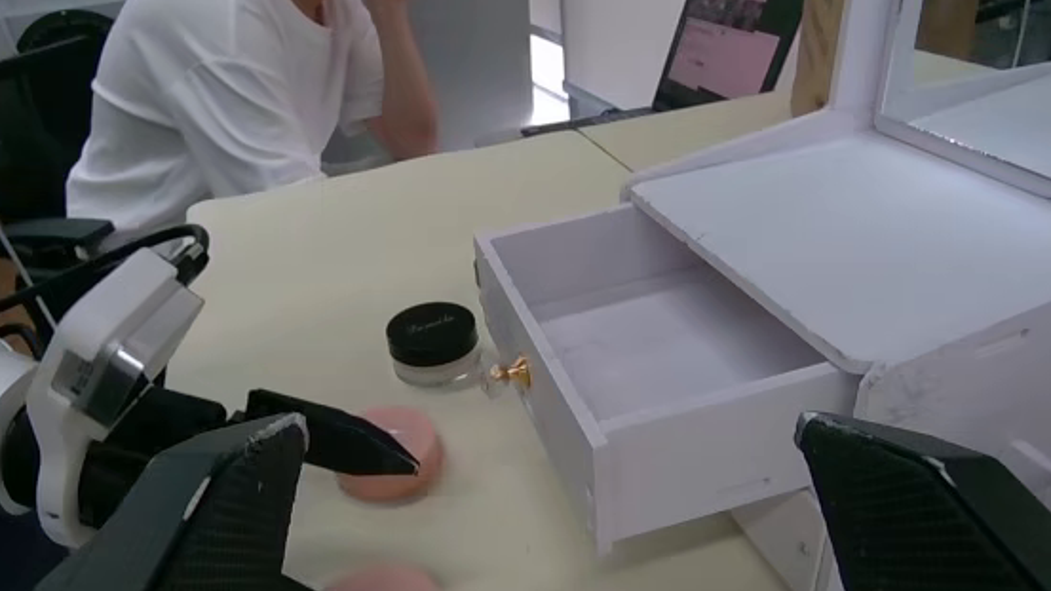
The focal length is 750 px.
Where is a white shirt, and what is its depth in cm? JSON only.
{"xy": [225, 90], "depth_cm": 88.1}
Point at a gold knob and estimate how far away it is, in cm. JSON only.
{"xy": [519, 373], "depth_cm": 28.2}
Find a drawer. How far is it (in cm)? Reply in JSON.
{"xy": [592, 312], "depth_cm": 35.0}
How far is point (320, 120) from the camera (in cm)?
106.0
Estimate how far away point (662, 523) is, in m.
0.25
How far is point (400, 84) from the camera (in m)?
1.14
